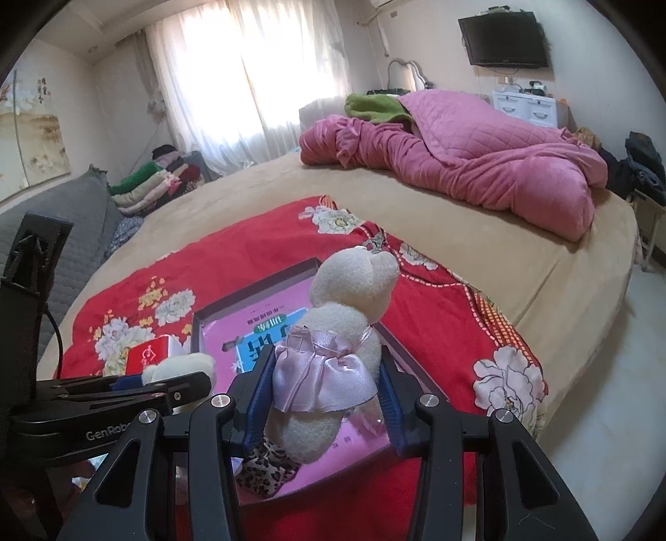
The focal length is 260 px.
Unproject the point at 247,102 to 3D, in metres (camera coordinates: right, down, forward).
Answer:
(-0.835, -1.903, 2.103)

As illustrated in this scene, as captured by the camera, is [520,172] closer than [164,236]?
Yes

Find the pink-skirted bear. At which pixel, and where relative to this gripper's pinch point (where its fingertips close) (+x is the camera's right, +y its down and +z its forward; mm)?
(333, 346), offset (1, -13, -30)

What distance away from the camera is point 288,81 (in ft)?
7.01

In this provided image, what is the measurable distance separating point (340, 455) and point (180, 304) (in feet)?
1.40

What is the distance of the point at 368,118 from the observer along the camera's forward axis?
0.88 metres

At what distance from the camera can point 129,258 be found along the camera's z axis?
82.9cm

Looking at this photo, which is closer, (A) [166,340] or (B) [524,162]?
(A) [166,340]

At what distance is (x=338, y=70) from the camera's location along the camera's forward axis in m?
2.24

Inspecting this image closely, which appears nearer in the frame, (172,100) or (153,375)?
(153,375)

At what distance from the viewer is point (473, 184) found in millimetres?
467

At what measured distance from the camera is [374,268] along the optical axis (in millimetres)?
108

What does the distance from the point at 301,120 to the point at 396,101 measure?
2.00 metres

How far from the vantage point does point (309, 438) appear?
86 millimetres

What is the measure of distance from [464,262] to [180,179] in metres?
2.06

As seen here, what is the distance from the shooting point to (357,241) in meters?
0.45

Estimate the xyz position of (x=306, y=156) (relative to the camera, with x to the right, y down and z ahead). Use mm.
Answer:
(-99, -598, 1088)

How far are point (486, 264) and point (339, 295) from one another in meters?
0.34
